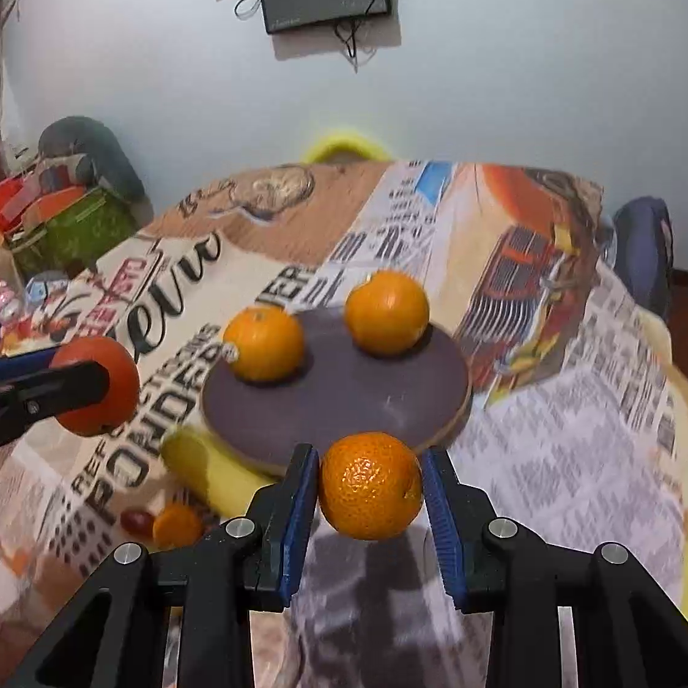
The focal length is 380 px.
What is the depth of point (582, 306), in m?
0.316
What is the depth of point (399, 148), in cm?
113.8
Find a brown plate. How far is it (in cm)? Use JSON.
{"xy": [413, 397], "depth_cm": 26.2}
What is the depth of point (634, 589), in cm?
5.1
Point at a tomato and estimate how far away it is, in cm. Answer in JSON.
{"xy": [94, 419], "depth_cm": 13.6}
